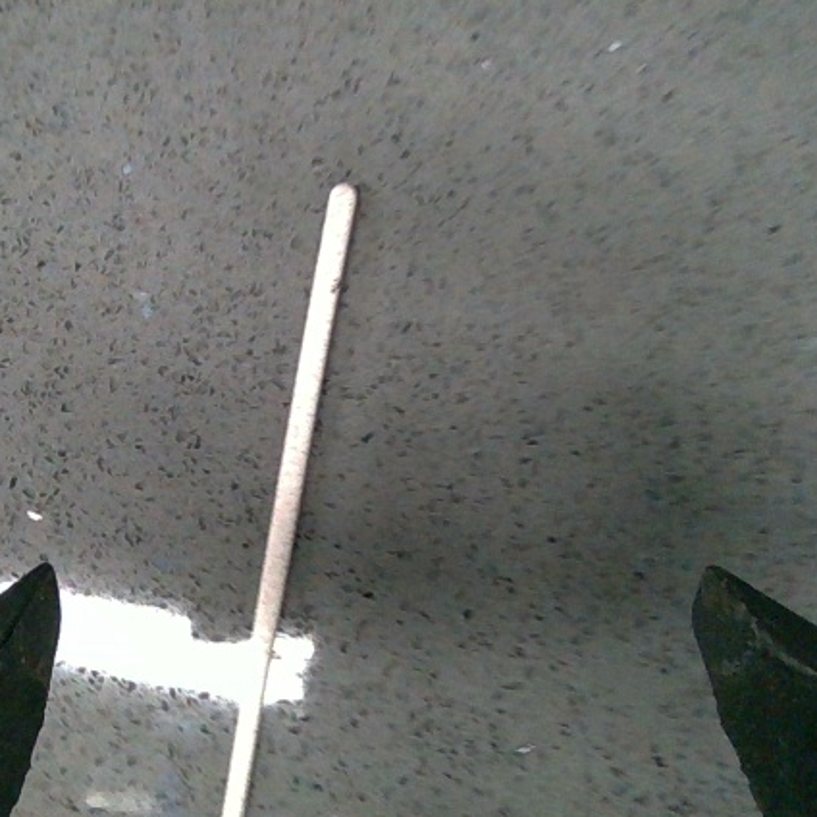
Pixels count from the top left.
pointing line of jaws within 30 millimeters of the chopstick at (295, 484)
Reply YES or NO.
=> NO.
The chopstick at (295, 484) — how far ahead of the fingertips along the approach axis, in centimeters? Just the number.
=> 9.0
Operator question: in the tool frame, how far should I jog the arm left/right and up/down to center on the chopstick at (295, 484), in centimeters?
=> 0.9 to the left, 4.8 down
